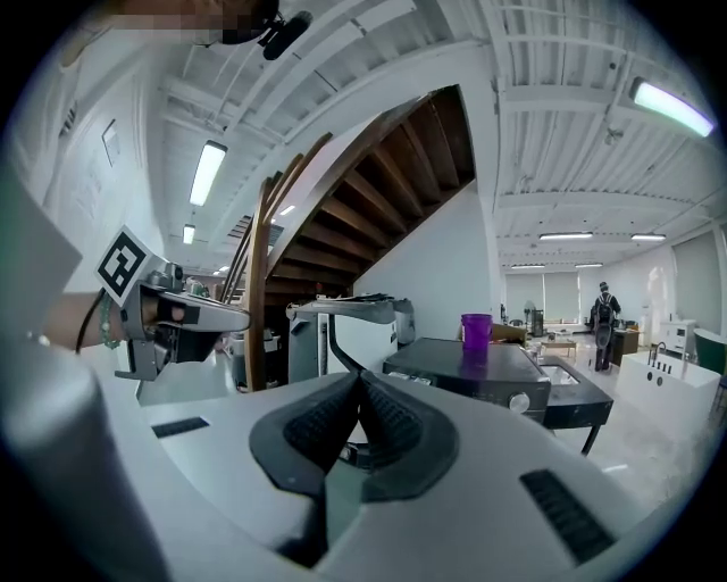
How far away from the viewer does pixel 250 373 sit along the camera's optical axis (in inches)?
53.18

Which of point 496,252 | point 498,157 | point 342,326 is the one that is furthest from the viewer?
point 496,252

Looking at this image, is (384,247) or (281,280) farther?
(384,247)

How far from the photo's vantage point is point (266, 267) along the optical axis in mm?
1541

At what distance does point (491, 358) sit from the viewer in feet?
2.014

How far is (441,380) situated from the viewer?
51.0 centimetres

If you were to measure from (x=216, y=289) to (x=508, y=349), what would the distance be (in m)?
4.087

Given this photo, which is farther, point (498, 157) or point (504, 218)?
point (504, 218)

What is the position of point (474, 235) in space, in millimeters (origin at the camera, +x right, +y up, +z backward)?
(1240, 592, -1709)

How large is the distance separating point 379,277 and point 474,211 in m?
1.428

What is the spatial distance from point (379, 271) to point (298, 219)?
1.289m

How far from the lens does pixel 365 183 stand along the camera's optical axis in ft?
4.265

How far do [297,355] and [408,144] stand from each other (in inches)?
67.54

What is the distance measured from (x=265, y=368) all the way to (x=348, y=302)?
1.189 meters

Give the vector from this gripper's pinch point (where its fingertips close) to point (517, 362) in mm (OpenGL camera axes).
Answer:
(628, -248, -422)

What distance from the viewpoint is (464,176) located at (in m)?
1.678

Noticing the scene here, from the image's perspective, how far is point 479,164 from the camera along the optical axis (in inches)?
49.60

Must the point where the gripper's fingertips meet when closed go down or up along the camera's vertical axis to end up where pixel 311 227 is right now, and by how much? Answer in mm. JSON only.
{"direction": "up", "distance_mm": 583}

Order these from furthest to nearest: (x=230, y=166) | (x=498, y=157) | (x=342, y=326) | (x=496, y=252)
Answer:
(x=496, y=252) > (x=230, y=166) > (x=498, y=157) > (x=342, y=326)

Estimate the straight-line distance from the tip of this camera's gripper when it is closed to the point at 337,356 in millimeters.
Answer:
874

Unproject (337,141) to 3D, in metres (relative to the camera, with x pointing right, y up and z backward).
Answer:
(-0.222, 1.217, -1.162)

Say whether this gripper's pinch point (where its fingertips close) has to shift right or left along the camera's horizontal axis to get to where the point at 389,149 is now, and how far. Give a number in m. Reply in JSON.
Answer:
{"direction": "right", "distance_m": 0.199}

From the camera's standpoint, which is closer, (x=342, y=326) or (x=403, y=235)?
(x=342, y=326)

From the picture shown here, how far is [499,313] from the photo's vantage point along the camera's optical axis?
2012 millimetres

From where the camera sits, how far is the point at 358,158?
3.243 ft

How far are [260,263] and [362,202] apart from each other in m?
1.116

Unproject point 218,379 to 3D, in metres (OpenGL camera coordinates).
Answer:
(-1.990, -1.241, -1.755)
